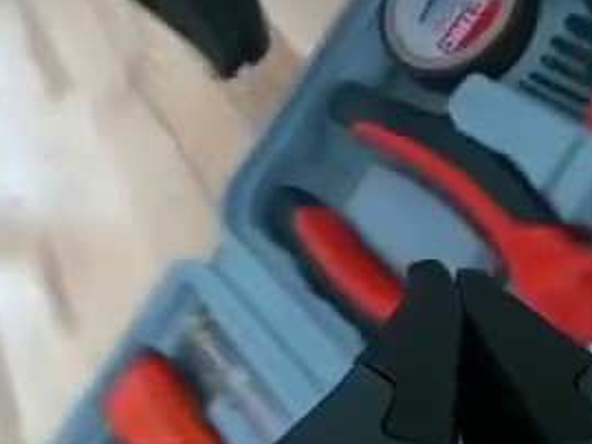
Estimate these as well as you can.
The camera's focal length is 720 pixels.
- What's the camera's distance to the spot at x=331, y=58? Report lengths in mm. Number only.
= 213
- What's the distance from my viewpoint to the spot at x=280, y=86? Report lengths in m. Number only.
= 0.254
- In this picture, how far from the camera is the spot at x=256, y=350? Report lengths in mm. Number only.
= 191
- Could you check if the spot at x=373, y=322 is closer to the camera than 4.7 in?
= Nope
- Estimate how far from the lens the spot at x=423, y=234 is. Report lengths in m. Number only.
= 0.178
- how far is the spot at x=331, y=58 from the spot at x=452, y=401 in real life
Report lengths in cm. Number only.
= 16.0
